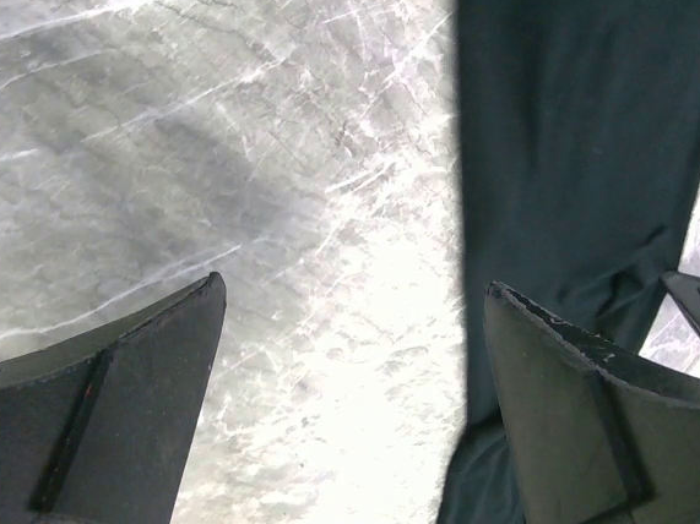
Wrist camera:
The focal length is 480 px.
the black cloth seen at (598, 43) sideways correction:
5.6 inches to the right.
remaining stroke from the jaw tips to the black cloth seen at (598, 43):
7.8 inches.
